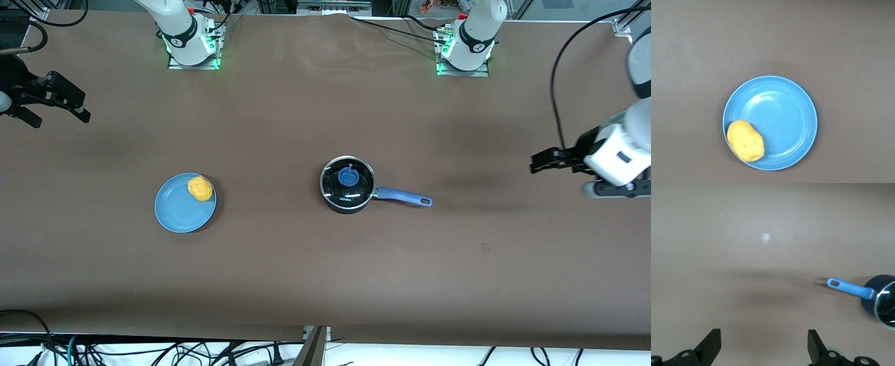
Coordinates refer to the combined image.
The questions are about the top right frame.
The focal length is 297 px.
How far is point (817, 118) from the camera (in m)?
0.639
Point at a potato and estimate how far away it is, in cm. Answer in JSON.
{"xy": [746, 141], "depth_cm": 59.3}
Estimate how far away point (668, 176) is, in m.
0.664
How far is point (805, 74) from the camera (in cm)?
64.2
